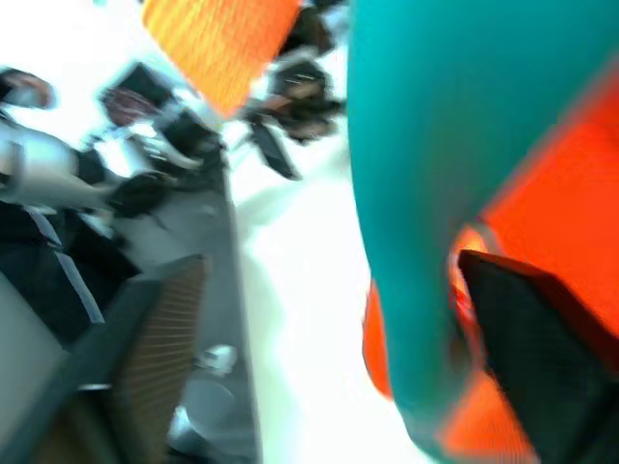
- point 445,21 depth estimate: 6.7 centimetres.
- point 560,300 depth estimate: 6.7 centimetres.
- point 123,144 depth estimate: 39.0 centimetres.
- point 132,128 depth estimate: 40.5 centimetres.
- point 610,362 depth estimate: 5.7 centimetres.
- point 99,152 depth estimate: 38.2 centimetres.
